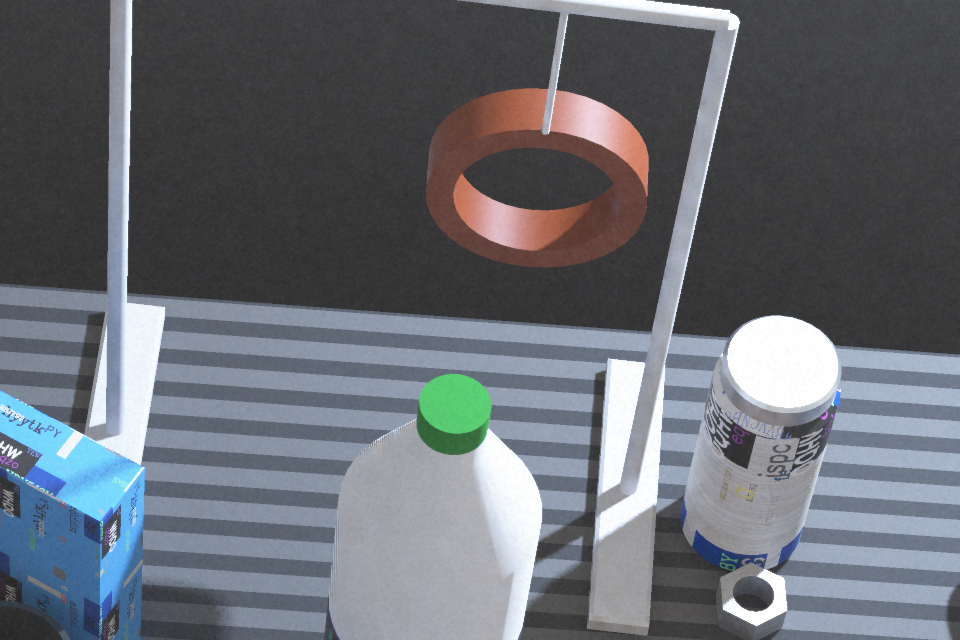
From this vantage point, how far off is point (x=588, y=417)?
about 1.93 m
Depth-wise, which is further back, the bottle seen at (x=435, y=528) or point (x=622, y=474)?
point (x=622, y=474)
Please estimate how far point (x=840, y=339) lies from the jar seen at (x=761, y=443).
about 0.58 m
Which one's nearer, point (x=179, y=179) or the nut seen at (x=758, y=587)?
the nut seen at (x=758, y=587)
distance camera the jar seen at (x=761, y=443)
about 1.78 m
What distance separates point (x=13, y=607) from the camera?
about 1.72 m
Please compare point (x=840, y=339) and point (x=729, y=579) and say which is nearer to the camera.
point (x=729, y=579)
